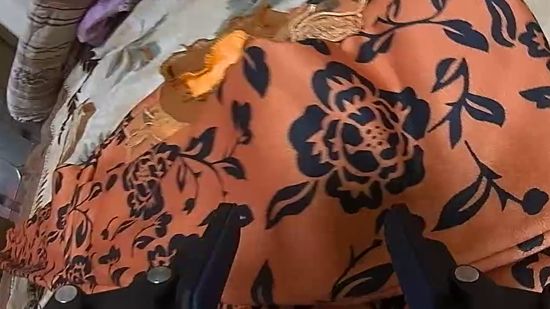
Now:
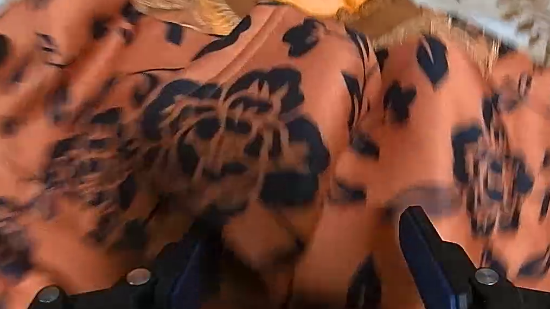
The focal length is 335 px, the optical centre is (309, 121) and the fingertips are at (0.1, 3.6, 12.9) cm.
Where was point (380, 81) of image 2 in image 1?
[227, 111]
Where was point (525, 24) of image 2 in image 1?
out of view
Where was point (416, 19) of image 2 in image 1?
[285, 26]
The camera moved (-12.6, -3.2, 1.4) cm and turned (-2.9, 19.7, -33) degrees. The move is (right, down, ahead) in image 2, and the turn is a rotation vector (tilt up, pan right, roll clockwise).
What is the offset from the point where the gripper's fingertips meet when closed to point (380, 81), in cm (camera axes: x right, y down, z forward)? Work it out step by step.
In image 1: (227, 111)
Lens distortion: small
Without the rotation = (227, 111) rotated by (2.9, -19.7, 33) degrees = (122, 6)
Shift in x = 122 − 380 = -258 px
Pixels from centre = 122 − 309 = -187 px
Depth = (focal length × move right − pixels from centre × move ahead) ÷ shift = (335 × (-12.6) − (-187) × 1.4) ÷ (-258) = (-4221 − (-261.8)) ÷ (-258) = -3959.2 ÷ (-258) = 15.3 cm
Right of the camera = (x − centre x) × depth ÷ focal length = (380 − 309) × 15.3 ÷ 335 = 3.2 cm
Down from the camera = (y − centre y) × depth ÷ focal length = (81 − 121) × 15.3 ÷ 335 = -1.8 cm
Offset = (right, down, depth) − fingertips = (3.2, -1.8, 15.3) − (0.1, 3.6, 12.9) = (3.1, -5.4, 2.4) cm
Between the fingers? no
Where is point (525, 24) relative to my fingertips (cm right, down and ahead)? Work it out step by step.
In image 1: out of view, so can't triangulate
Depth by eye ≈ 24.4 cm
Right of the camera ≈ 19.4 cm
Down from the camera ≈ -8.7 cm
Offset = (right, down, depth) − fingertips = (19.4, -8.7, 24.4) − (0.1, 3.6, 12.9) = (19.3, -12.3, 11.5) cm
Between the fingers? no
